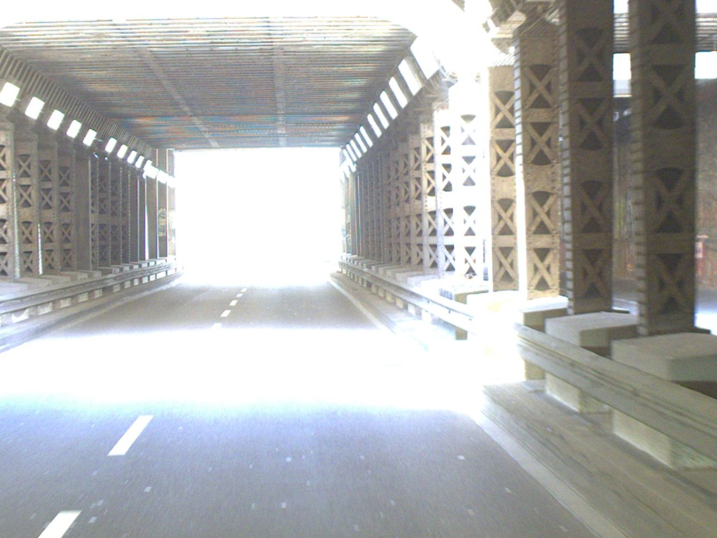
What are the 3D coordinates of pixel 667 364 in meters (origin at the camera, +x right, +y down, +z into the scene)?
(1.86, 0.57, 11.73)

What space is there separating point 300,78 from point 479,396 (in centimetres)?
2079

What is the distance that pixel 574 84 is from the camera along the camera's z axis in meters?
20.5

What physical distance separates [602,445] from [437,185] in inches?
1021

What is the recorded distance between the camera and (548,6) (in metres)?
20.3

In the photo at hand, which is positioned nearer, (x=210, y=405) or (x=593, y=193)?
(x=593, y=193)

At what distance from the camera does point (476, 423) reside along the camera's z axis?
16.4 m

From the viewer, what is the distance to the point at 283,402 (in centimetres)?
1874

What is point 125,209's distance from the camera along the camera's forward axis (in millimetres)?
54163

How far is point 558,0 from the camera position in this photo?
2005 centimetres

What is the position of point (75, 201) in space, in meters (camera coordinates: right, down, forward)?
(-6.14, -1.46, 42.03)

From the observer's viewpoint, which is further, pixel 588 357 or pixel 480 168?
pixel 480 168

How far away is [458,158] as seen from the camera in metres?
31.6

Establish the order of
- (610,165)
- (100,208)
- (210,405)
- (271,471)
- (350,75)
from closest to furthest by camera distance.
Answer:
(271,471), (610,165), (210,405), (350,75), (100,208)

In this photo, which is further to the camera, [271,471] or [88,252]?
[88,252]

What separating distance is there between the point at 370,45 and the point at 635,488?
22.4m

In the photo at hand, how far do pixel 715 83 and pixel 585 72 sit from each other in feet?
11.2

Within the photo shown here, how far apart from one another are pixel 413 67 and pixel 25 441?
2272cm

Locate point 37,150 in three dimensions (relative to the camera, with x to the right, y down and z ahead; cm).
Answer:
(-637, -234, 3835)

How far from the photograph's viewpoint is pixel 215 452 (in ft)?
46.5

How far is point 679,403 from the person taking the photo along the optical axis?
35.6 feet

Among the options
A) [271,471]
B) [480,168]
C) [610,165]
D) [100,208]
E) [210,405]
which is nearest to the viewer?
[271,471]

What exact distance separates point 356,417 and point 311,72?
21.6 meters
